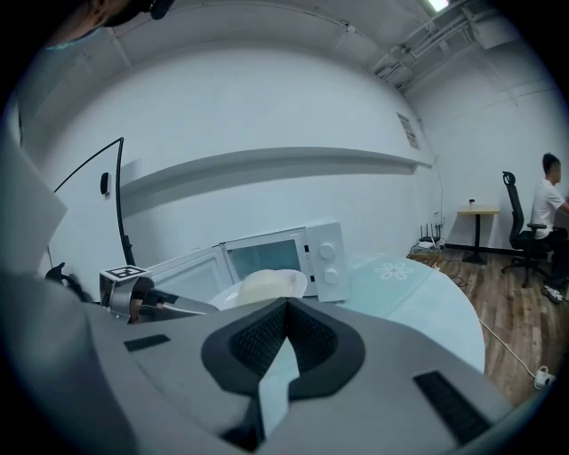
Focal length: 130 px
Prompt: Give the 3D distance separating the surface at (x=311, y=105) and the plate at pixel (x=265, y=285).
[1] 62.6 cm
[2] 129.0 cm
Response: 2

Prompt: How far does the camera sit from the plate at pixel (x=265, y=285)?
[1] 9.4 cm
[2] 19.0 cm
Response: 2

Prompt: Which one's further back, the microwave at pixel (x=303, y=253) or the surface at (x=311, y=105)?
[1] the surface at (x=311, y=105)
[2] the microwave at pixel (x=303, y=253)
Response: 1

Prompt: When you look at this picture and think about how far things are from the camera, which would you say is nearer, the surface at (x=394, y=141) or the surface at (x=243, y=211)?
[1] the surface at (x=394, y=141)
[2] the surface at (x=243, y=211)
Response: 2

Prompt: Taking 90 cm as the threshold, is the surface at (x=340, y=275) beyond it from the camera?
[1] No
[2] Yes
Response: 1

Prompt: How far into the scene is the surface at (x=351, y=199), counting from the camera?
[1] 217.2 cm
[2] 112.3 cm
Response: 2

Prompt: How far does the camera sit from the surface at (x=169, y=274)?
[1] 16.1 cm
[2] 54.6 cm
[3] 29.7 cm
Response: 3

